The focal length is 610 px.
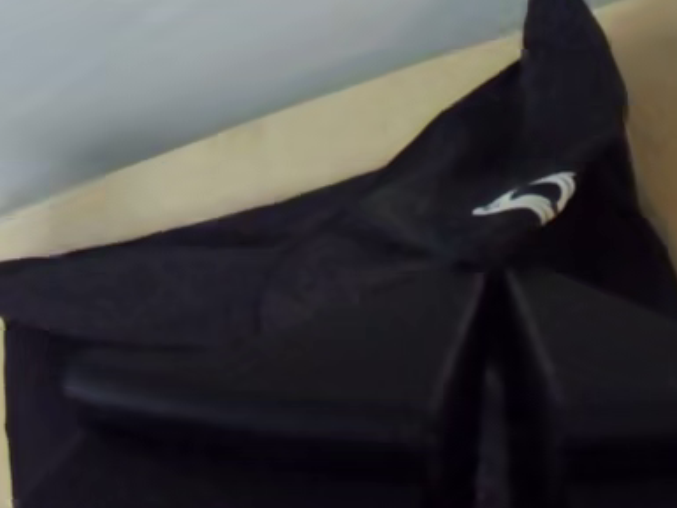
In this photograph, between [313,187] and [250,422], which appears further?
[313,187]

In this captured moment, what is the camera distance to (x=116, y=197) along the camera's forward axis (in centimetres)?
53.5

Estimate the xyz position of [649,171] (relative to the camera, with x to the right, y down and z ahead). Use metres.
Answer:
(0.155, -0.038, 0.273)

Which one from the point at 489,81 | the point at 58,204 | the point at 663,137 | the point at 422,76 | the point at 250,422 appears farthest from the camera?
the point at 58,204

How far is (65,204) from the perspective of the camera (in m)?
0.593

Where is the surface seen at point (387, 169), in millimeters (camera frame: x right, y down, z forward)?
(29, -50, 355)

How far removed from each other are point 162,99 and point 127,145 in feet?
0.290

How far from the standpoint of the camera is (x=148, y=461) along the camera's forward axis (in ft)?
0.151

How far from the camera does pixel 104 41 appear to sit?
1.341 feet

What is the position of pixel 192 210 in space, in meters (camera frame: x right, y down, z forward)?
(-0.115, -0.030, 0.466)

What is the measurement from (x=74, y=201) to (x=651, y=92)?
536 mm

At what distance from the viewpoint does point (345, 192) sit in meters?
0.372

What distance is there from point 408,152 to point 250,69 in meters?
0.165

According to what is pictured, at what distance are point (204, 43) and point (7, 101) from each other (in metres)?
0.220

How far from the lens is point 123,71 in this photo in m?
0.444

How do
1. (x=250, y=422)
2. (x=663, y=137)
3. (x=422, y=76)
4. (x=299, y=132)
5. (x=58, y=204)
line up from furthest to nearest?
(x=58, y=204)
(x=299, y=132)
(x=422, y=76)
(x=663, y=137)
(x=250, y=422)

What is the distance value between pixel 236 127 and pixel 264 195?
0.072 metres

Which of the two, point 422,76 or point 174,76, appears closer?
point 422,76

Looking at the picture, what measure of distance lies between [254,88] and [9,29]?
208 mm

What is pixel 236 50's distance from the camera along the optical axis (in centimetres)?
41.9

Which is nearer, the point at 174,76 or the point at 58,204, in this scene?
the point at 174,76

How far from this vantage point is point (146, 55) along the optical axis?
42.5 centimetres

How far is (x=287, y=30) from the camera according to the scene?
1.311ft
